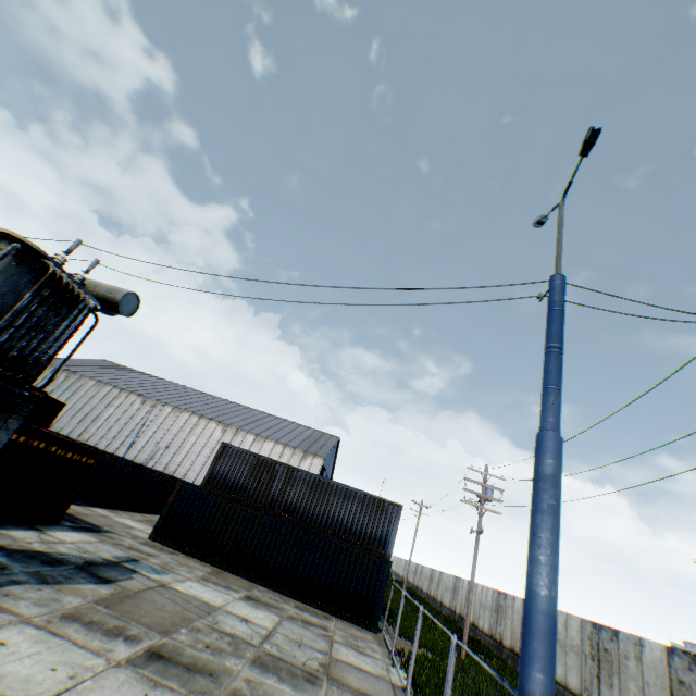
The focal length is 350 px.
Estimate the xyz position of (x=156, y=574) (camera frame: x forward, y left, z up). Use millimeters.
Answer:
(12461, 6873, -8119)

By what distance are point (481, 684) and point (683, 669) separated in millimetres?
6660

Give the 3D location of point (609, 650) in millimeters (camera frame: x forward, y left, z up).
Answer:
(14078, -10581, -12252)

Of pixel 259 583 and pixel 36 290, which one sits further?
pixel 259 583

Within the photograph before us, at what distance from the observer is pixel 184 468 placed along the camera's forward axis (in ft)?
147

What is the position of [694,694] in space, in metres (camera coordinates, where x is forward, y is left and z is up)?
(10.59, -10.54, -10.54)

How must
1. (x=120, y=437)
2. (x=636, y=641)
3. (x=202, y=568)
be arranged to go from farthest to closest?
(x=120, y=437), (x=202, y=568), (x=636, y=641)

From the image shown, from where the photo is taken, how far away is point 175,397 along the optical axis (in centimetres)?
5481

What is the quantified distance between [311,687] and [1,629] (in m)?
6.45

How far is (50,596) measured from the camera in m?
7.93

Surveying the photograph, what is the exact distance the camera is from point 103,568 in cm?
1110

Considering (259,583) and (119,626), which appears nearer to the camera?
(119,626)

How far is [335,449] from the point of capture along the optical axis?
60531 mm

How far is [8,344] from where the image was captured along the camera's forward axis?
24.1ft

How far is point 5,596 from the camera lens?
7211 mm

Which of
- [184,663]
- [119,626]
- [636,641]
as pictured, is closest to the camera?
[184,663]

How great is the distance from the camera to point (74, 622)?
720 cm

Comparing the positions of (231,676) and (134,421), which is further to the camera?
(134,421)

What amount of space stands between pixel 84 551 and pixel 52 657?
762cm

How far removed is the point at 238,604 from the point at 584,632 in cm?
1536

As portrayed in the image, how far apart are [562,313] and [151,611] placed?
11894 millimetres

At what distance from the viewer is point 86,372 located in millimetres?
54375

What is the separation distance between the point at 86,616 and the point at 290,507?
554 inches
